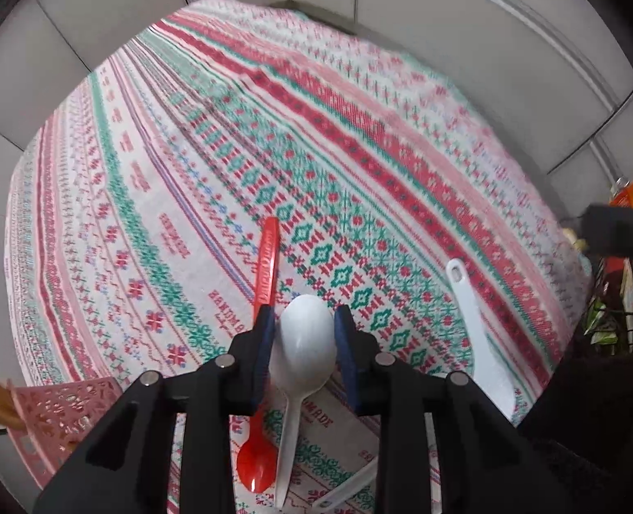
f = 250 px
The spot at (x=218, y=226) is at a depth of 16 cm.
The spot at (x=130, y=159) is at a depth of 17 cm.
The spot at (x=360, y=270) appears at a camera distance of 15 cm.
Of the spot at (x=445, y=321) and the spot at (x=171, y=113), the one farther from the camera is the spot at (x=171, y=113).
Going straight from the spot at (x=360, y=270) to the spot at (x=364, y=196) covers 5 cm.
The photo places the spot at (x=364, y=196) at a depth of 16 cm.
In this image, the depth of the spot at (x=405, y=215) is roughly 16 cm.
